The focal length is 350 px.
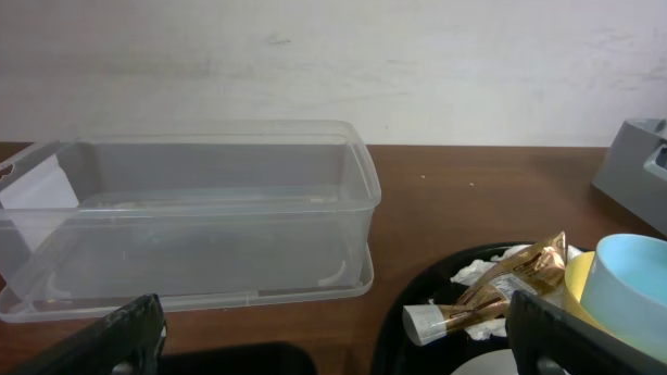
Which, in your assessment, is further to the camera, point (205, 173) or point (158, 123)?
point (158, 123)

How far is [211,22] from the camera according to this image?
526 mm

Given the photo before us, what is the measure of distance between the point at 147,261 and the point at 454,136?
0.537 meters

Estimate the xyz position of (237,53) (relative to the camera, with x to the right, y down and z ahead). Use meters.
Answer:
(-0.150, -0.208, 0.550)

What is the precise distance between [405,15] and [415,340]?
0.470 meters

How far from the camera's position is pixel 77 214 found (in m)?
0.255

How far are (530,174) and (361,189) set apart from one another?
0.385 meters

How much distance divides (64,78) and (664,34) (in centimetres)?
97.7

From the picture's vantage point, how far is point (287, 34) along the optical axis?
1.774 ft

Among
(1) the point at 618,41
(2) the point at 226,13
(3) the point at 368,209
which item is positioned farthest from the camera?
(1) the point at 618,41

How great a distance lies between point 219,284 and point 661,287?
13.75 inches

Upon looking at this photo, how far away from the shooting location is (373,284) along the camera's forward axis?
1.111 feet

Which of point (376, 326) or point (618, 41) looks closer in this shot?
point (376, 326)

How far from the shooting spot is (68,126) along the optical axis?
1.933 ft

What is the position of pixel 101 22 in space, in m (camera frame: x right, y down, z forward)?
(-0.341, -0.243, 0.517)

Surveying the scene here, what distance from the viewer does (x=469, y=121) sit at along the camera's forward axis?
0.629 meters

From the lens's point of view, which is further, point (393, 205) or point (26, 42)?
point (26, 42)

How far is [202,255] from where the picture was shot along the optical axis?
11.41 inches

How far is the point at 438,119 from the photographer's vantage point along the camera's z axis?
0.624 meters

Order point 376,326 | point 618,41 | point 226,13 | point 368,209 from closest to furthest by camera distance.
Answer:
point 368,209 → point 376,326 → point 226,13 → point 618,41

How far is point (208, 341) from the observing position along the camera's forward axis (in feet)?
0.906

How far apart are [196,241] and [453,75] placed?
0.494 meters

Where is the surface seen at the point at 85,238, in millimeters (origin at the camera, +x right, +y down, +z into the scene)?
(-191, 39, 271)
